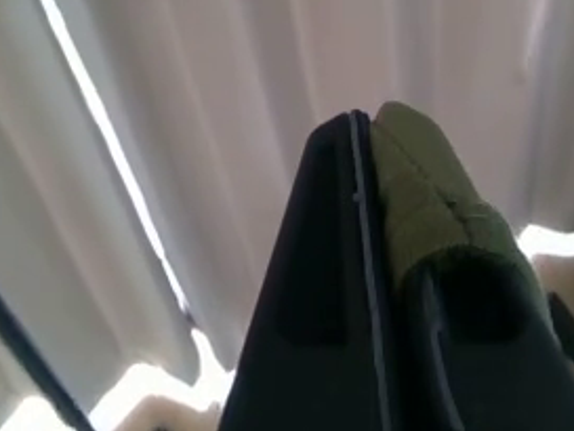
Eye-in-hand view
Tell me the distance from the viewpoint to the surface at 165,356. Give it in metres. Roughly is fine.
Approximately 1.20 metres.

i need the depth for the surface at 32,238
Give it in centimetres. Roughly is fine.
It's about 97 centimetres away.

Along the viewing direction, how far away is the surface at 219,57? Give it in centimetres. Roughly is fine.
The depth is 84 centimetres.

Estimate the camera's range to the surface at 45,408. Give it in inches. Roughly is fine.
Estimated at 49 inches.

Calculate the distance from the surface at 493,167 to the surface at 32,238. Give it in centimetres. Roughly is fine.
They're about 71 centimetres apart.

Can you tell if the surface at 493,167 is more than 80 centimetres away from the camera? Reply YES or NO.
YES

